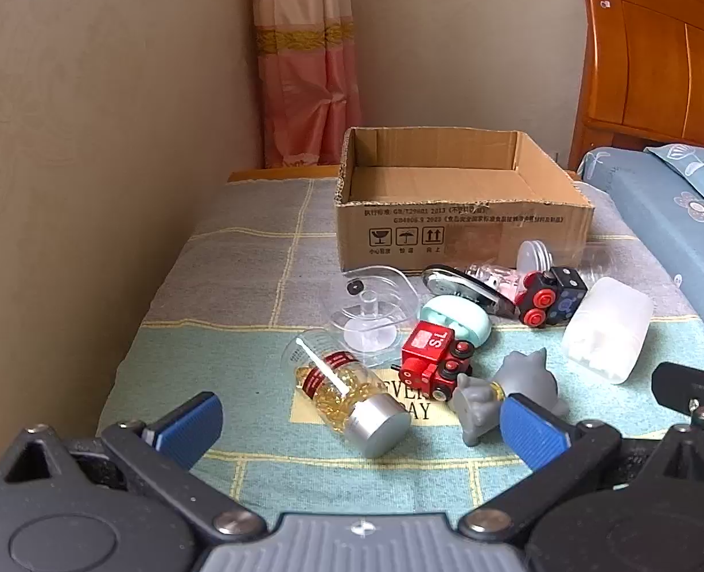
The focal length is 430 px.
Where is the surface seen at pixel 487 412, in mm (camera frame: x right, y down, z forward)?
(81, 75, 239)

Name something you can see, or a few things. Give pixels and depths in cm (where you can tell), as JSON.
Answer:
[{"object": "open cardboard box", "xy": [459, 209], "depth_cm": 36.7}, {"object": "wall", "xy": [52, 168], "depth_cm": 31.0}, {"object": "clear spool", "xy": [373, 306]}, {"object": "silver cap", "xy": [378, 426], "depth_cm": 23.8}, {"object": "pink curtain", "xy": [304, 54], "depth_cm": 83.8}, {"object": "mint case", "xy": [459, 318], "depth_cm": 33.2}]

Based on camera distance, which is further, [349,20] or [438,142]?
[349,20]

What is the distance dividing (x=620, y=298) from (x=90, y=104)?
0.536 m

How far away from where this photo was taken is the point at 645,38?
871 mm

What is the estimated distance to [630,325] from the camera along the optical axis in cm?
28.4

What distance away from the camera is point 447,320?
1.098 feet

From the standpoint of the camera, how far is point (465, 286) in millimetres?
348

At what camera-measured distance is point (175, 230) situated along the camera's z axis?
580 mm

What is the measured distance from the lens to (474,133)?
1.840 feet

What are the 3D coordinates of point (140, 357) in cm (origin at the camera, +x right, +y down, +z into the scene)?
(-18.3, 6.0, 33.5)

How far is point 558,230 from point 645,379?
163mm

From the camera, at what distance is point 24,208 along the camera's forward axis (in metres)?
0.278

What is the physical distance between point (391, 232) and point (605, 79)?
3.356 ft

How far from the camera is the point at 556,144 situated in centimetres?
125.8

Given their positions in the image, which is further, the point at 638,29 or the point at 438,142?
the point at 638,29

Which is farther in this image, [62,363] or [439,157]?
[439,157]

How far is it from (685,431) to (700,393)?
5.3cm
